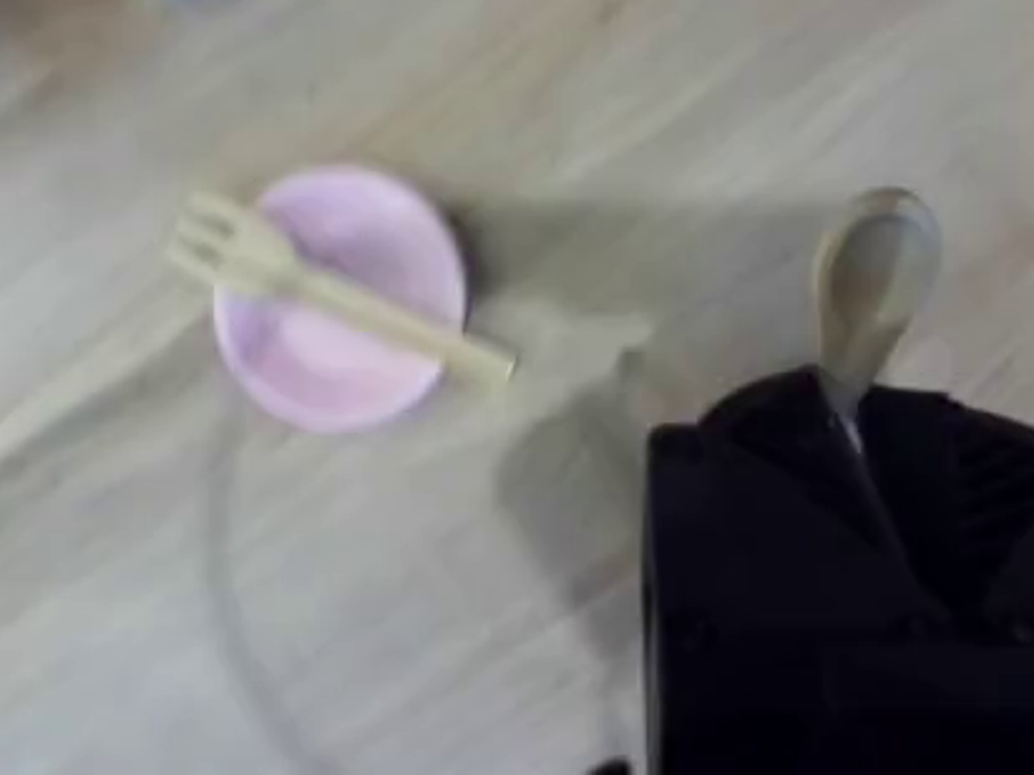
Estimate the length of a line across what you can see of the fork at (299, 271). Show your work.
Physical size ≈ 11.7 cm
Opposite edges: (177, 226), (514, 353)
Apparent size = sqrt((514 - 177)^2 + (353 - 226)^2) = 360 px
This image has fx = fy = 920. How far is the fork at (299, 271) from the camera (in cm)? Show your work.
Distance from the camera = focal length * physical size / apparent size = 920 * 11.7 / 360 = 29.9 cm
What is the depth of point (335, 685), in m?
0.299
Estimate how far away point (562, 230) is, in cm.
30.3
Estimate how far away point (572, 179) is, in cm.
30.3
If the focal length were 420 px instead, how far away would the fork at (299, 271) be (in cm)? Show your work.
Distance from the camera = focal length * physical size / apparent size = 420 * 11.7 / 360 = 13.7 cm
